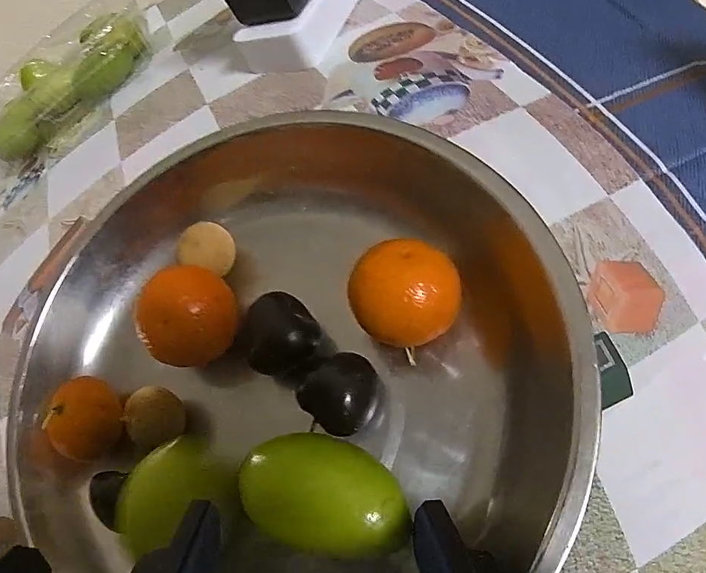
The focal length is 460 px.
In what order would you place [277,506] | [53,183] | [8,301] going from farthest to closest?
1. [53,183]
2. [8,301]
3. [277,506]

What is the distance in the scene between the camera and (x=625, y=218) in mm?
159

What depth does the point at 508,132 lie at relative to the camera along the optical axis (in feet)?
0.626

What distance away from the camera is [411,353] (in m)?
0.156

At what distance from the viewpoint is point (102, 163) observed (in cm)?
26.8

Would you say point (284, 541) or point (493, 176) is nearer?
point (284, 541)

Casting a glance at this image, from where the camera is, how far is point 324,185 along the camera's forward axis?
0.190m

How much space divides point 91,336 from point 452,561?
187 mm

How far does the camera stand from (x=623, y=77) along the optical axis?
19.3cm

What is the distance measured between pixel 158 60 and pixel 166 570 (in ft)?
1.178

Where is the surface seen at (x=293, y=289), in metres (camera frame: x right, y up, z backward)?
(-0.024, -0.001, -0.181)

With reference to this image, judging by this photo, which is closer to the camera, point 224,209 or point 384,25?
point 224,209

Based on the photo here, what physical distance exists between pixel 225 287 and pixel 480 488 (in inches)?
4.46

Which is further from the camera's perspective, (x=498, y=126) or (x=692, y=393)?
(x=498, y=126)

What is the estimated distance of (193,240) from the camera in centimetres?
18.0

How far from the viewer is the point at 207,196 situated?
20.0 centimetres

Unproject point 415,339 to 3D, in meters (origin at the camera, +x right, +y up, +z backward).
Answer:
(0.020, -0.016, -0.141)

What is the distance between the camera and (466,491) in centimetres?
13.1

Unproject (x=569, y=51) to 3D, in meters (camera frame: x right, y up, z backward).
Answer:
(0.117, 0.135, -0.208)

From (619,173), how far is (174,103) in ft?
0.842

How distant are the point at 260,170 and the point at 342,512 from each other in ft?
0.478

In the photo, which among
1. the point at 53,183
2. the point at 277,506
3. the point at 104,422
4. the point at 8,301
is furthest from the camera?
the point at 53,183

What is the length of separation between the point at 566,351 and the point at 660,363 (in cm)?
5.2
